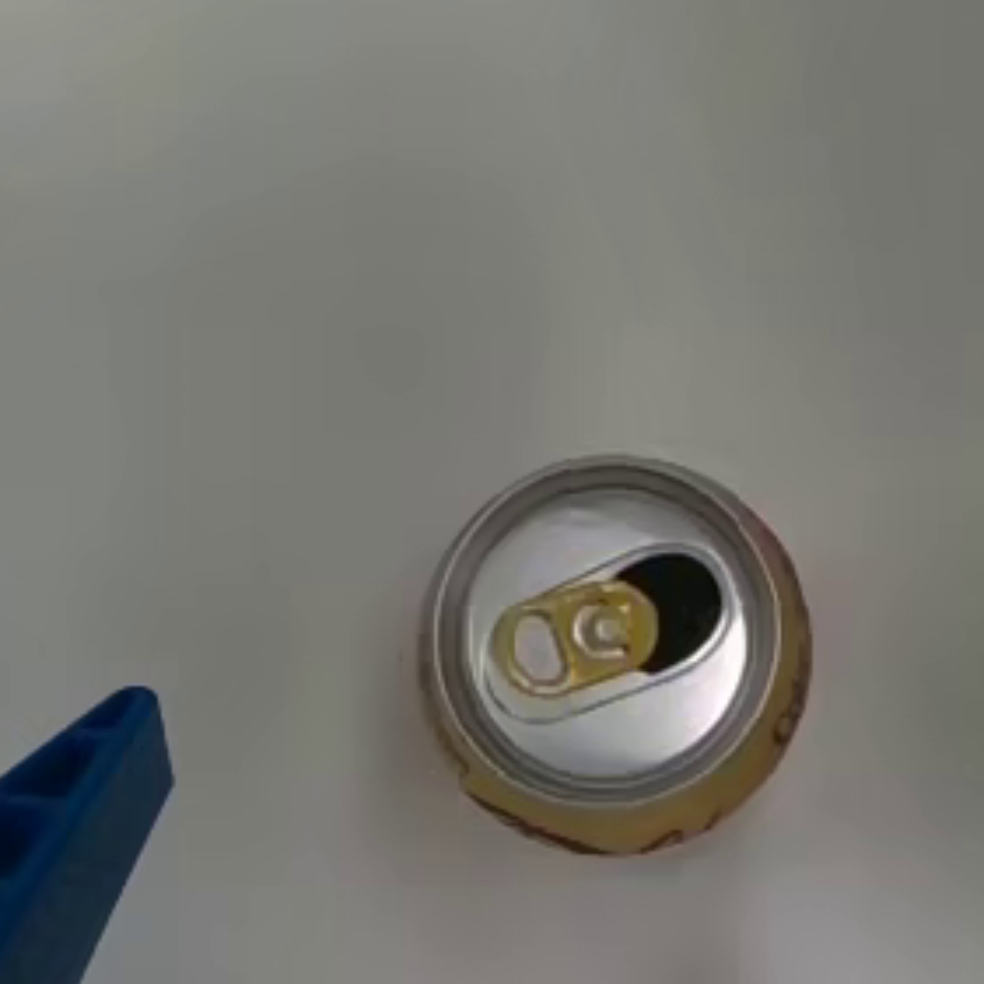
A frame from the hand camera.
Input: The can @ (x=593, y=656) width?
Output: Something like 6.2 centimetres.
